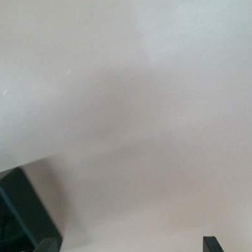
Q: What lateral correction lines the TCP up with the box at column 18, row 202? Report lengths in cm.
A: left by 24.1 centimeters
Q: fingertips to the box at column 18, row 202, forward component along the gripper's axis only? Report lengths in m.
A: ~0.317 meters
